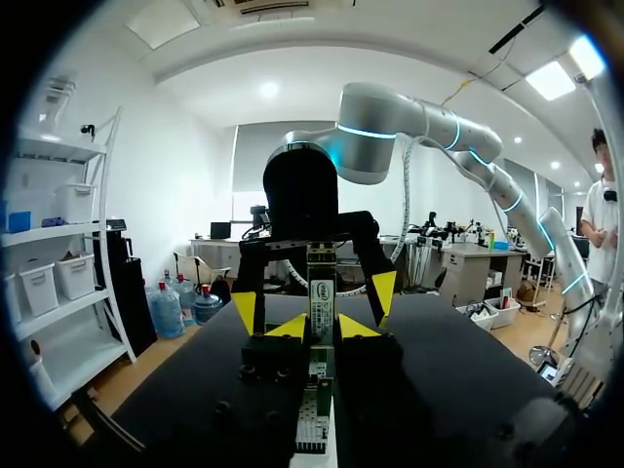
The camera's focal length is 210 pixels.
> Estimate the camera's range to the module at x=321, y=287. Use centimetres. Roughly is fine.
11 centimetres.
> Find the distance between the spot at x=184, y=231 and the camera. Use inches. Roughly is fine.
88 inches.
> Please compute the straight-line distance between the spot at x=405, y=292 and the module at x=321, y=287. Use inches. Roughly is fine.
66 inches.
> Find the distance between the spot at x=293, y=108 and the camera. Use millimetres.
2441 millimetres.
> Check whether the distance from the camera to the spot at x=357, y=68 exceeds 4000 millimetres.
Nope.
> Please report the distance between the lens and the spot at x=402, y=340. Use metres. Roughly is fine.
0.38 metres.
